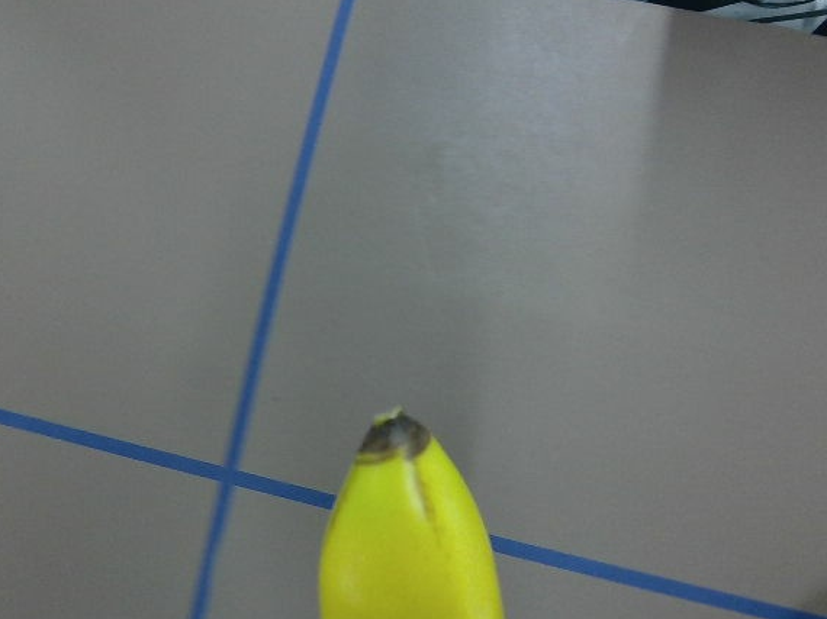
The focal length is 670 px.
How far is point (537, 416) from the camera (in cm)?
44.5
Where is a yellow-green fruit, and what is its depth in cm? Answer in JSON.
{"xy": [406, 580], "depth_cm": 12.3}
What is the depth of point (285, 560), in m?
0.440
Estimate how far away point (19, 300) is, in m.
0.479
